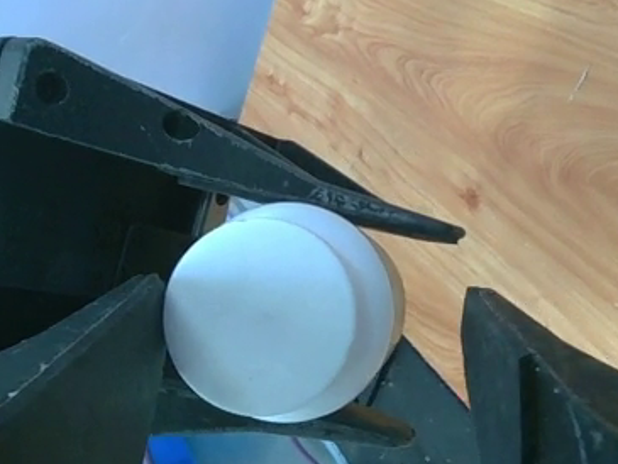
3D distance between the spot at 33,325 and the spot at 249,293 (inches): 3.4
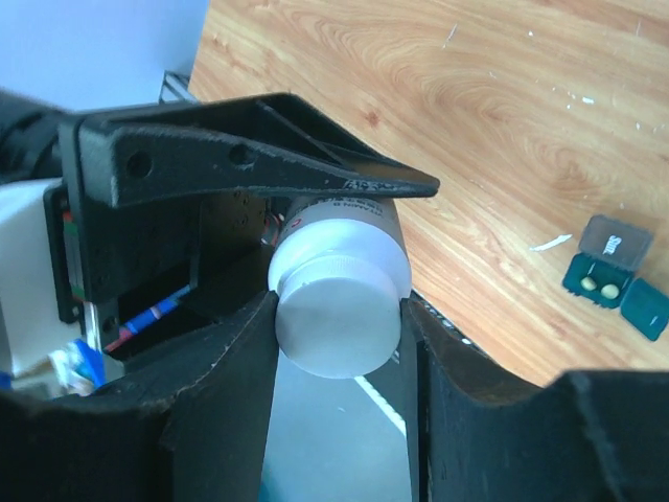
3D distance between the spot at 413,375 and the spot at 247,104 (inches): 4.8
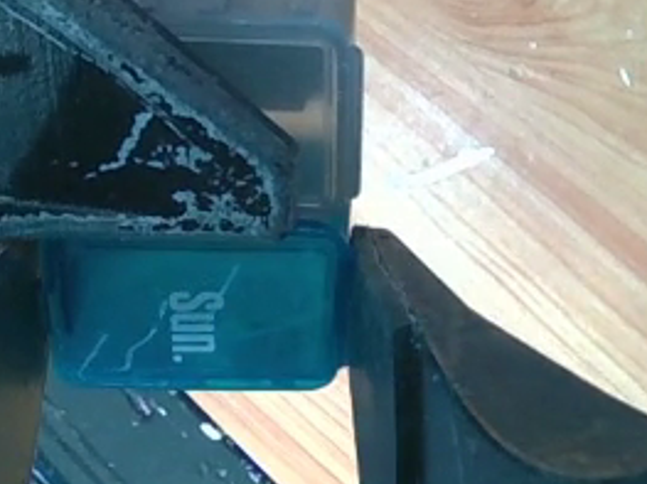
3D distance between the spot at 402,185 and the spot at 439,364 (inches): 8.3
